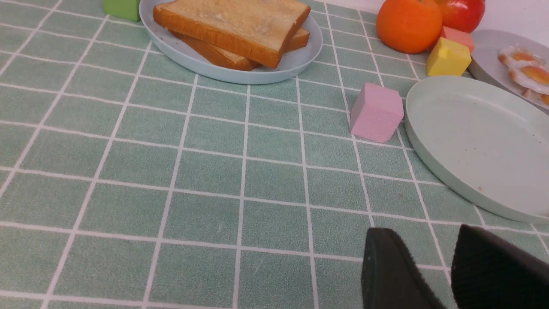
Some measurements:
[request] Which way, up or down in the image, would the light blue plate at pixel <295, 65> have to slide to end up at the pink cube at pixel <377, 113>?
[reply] down
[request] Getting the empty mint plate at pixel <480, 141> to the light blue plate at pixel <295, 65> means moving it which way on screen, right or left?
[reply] left
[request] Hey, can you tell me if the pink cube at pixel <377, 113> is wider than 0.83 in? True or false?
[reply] true
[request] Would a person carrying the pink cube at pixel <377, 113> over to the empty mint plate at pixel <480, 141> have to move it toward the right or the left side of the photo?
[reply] right
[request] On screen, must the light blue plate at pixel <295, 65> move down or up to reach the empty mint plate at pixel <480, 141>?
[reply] down
